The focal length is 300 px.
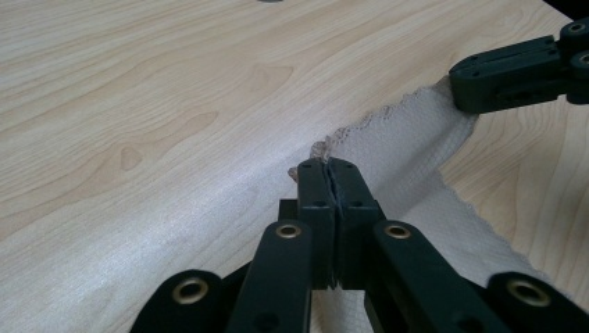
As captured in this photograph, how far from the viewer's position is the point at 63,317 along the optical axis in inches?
5.26

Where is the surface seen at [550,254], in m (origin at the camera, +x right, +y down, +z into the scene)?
(0.157, 0.054, 0.183)

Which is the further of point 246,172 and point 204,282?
point 246,172

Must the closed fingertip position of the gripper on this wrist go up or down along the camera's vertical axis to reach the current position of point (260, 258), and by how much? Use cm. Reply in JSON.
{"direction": "down", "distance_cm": 1.7}

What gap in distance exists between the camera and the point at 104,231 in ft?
0.500

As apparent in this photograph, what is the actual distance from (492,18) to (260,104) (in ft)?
0.838

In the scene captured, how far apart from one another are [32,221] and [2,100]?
0.083m

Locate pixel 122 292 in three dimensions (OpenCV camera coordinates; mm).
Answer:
(-81, 59, 141)

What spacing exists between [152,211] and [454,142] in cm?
16.6

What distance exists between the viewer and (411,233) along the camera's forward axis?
0.228 feet

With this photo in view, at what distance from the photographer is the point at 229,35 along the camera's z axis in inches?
9.02

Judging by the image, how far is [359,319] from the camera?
0.144 meters

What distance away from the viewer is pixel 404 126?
0.134 metres

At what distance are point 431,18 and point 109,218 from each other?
30.2cm

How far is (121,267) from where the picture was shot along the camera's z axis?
0.480ft

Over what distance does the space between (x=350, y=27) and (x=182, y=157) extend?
0.584 feet

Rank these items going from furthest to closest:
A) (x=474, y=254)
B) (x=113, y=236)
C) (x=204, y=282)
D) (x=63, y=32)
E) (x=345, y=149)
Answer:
(x=63, y=32)
(x=474, y=254)
(x=113, y=236)
(x=345, y=149)
(x=204, y=282)

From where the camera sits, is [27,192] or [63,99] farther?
[63,99]

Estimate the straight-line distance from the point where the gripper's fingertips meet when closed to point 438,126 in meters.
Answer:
0.067

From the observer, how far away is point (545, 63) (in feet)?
0.395

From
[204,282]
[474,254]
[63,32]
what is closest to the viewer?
[204,282]

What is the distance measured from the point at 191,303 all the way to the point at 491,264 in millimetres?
179

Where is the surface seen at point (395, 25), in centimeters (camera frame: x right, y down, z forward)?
(8.8, -12.5, 26.4)

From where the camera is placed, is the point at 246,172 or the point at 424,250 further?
the point at 246,172

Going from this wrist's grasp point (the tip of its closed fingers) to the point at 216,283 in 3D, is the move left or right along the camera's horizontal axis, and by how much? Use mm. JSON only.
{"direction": "left", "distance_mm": 25}

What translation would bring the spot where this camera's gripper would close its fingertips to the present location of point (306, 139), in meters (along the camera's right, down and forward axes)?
(-0.002, -0.020, 0.084)

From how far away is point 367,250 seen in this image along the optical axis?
2.86 inches
